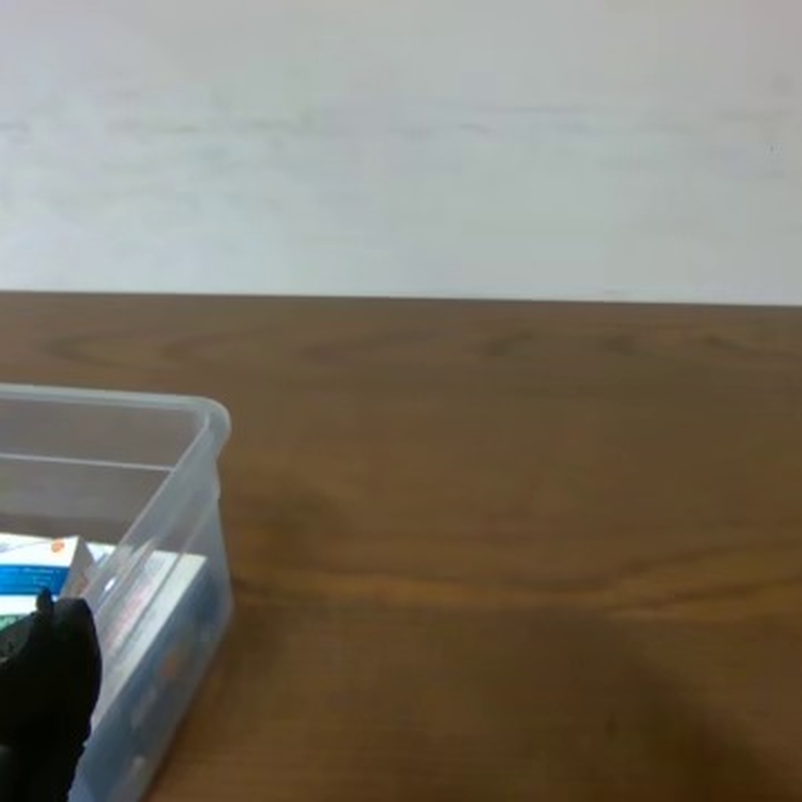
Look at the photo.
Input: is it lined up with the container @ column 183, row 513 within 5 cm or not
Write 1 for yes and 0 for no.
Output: 0
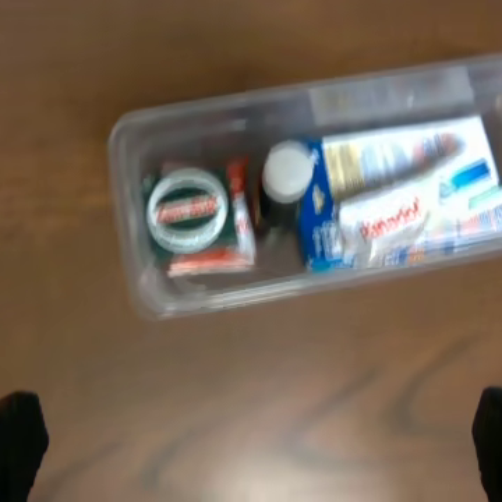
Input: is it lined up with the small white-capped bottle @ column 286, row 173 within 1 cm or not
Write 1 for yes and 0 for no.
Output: 0
